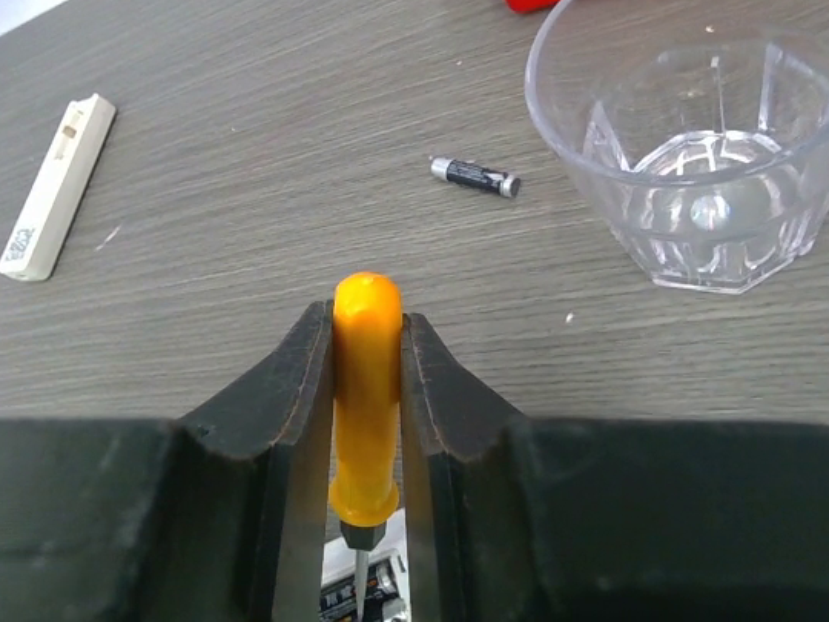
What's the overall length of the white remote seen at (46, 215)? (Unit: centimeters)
14.9
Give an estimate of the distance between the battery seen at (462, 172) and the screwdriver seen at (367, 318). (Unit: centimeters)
15.6
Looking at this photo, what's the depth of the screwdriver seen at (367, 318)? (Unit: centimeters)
12.2
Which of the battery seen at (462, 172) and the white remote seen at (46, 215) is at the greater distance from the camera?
white remote
